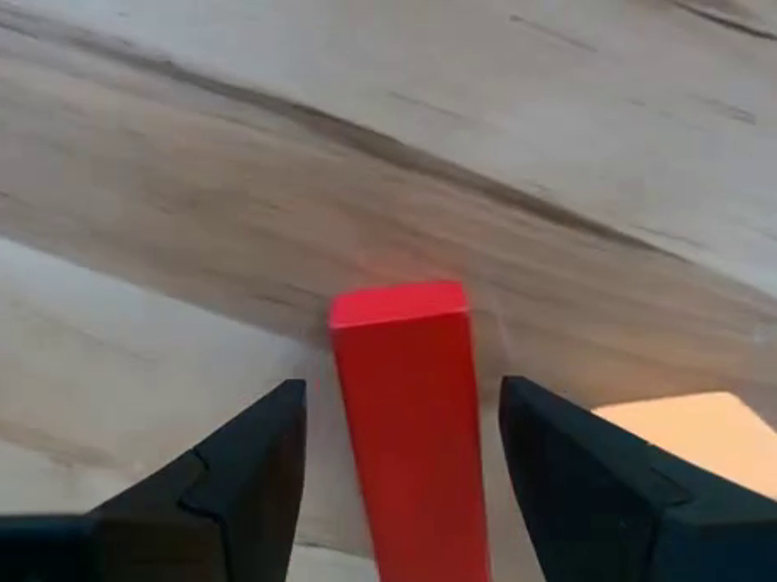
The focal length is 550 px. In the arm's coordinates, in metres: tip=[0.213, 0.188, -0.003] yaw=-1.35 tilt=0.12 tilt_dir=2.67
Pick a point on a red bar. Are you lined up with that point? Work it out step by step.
Red bar: at (407, 423)
Going straight down, the gripper lands at: (408, 400)
Offset right in the picture ≈ 0.000 m
Offset up in the picture ≈ 0.000 m
Picture right, in the arm's axes = (cos(yaw), sin(yaw)) = (cos(-1.35), sin(-1.35)) = (0.219, -0.976)
Picture up, in the arm's axes = (-sin(yaw), cos(yaw)) = (0.976, 0.219)
Move = offset right × picture right + offset up × picture up = 0.000 × (0.219, -0.976) + 0.000 × (0.976, 0.219) = (0.000, 0.000) m
Target = tip + move = (0.213, 0.188) + (0.000, 0.000) = (0.213, 0.188) m
Distance to move = √(0.000² + 0.000²) = 0.000 m
Lined up (within 0.02 m)? 0.000 < 0.02, so yes
